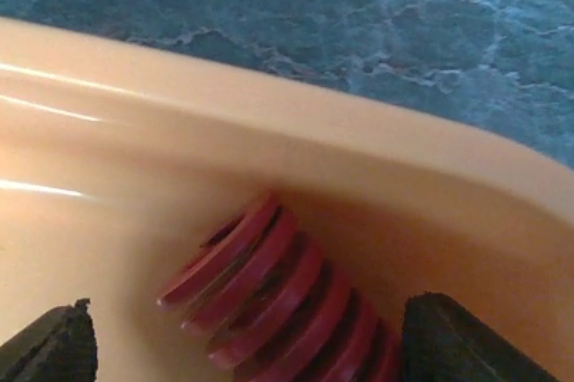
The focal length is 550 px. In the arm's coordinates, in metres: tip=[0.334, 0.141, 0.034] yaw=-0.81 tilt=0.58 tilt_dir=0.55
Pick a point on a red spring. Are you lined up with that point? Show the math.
Red spring: at (303, 339)
Where the gripper would land: (234, 329)
Offset right in the picture ≈ 0.011 m
Offset up in the picture ≈ 0.001 m
Picture right, in the arm's axes = (cos(yaw), sin(yaw)) = (cos(-0.81), sin(-0.81)) = (0.689, -0.724)
Picture up, in the arm's axes = (-sin(yaw), cos(yaw)) = (0.724, 0.689)
Move = offset right × picture right + offset up × picture up = 0.011 × (0.689, -0.724) + 0.001 × (0.724, 0.689) = (0.008, -0.007) m
Target = tip + move = (0.334, 0.141) + (0.008, -0.007) = (0.342, 0.134) m
Distance to move = √(0.008² + (-0.007)²) = 0.011 m
Lined up (within 0.02 m)? 0.011 < 0.02, so yes
